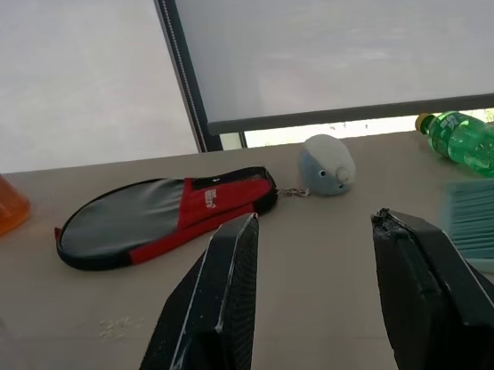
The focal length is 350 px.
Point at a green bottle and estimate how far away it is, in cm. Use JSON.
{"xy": [487, 148], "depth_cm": 40.8}
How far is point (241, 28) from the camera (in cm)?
70.7
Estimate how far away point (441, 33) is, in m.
0.64
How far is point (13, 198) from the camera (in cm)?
50.4
